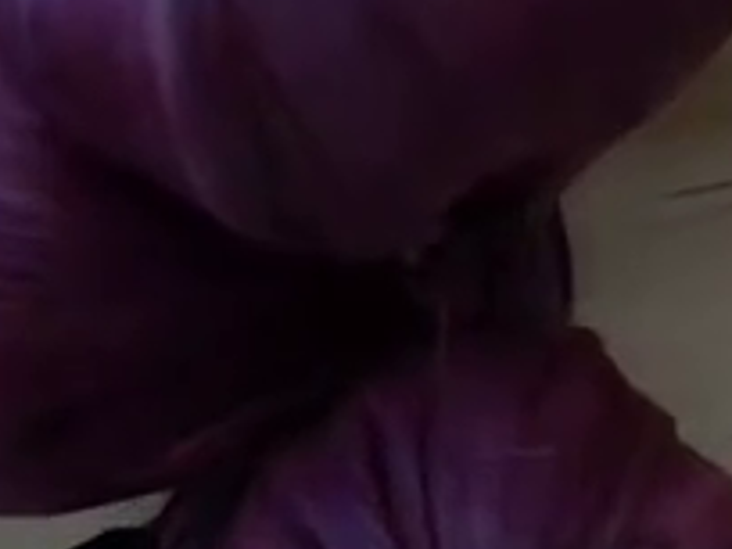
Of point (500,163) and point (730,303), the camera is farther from point (730,303).
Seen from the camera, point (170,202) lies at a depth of 8.3 cm.
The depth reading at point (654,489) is 7.4 cm.
